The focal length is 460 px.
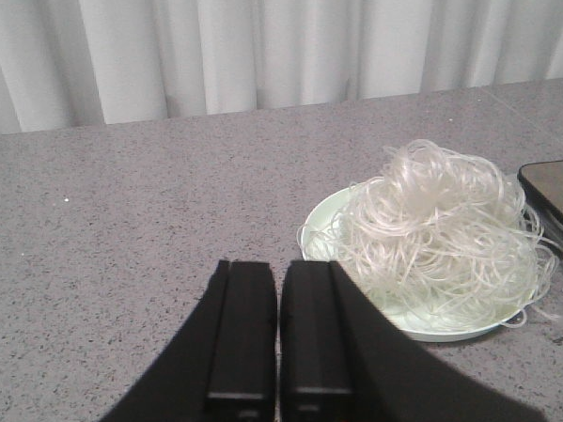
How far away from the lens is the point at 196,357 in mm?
78

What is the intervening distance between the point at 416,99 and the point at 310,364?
2.112 ft

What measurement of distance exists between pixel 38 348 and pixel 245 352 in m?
0.310

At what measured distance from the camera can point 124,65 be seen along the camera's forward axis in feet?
1.923

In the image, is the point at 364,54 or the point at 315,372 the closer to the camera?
the point at 315,372

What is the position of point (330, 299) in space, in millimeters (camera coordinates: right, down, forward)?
(11, 19, 101)

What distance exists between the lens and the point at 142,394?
0.226 feet

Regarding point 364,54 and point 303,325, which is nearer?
point 303,325

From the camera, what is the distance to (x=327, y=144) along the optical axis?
564mm

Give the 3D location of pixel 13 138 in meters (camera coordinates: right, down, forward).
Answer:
(-0.345, -0.094, 0.595)

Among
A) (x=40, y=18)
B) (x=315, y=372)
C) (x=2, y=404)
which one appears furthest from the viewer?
(x=40, y=18)

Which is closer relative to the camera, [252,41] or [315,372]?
[315,372]

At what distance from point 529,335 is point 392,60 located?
44.6cm

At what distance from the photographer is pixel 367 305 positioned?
0.092 meters

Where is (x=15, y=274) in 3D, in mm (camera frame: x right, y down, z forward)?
(-223, 53, 394)

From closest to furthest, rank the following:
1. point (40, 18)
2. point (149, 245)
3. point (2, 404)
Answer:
point (2, 404) < point (149, 245) < point (40, 18)

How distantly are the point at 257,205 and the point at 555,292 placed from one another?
0.869 ft

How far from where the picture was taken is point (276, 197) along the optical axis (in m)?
0.472

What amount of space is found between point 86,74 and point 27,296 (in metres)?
0.353

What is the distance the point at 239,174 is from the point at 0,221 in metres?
0.239

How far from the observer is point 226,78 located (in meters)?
0.617

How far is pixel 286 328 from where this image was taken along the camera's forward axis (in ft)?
0.309

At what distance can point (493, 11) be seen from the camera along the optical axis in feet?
2.090
